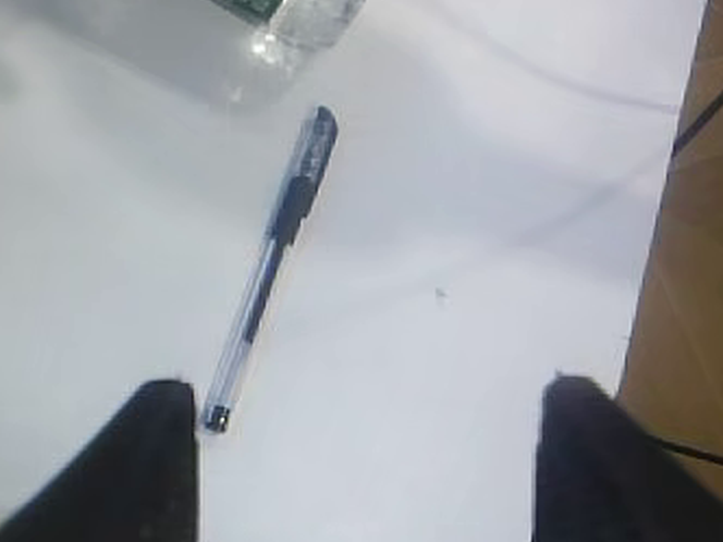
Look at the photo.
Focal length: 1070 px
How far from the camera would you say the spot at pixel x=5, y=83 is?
around 42.5 cm
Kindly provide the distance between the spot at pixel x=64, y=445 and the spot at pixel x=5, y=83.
around 14.5 cm
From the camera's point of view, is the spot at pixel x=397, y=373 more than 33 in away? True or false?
false
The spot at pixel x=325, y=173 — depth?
around 47.4 cm
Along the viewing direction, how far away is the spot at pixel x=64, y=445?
around 39.8 cm
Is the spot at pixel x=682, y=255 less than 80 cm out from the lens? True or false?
false
